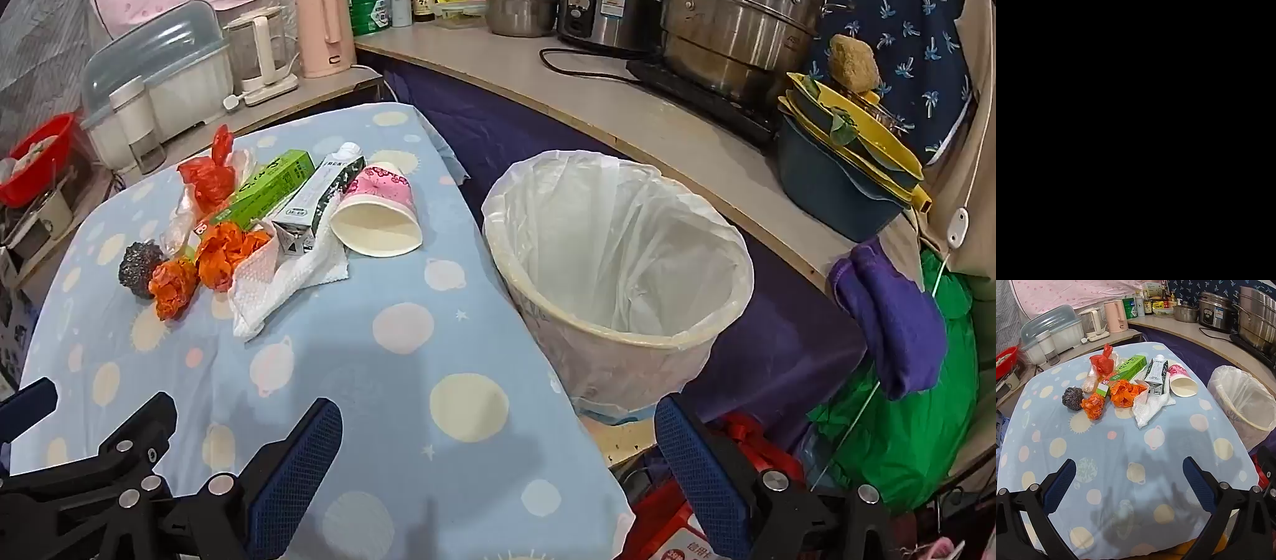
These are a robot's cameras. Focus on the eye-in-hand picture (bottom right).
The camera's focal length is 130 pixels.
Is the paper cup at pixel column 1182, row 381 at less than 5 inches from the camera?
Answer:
no
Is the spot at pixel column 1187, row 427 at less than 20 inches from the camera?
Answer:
yes
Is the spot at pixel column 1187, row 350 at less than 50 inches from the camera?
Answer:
yes
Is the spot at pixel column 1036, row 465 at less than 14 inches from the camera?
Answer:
yes
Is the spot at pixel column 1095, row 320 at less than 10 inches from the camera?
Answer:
no
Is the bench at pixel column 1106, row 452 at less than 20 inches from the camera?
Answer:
yes
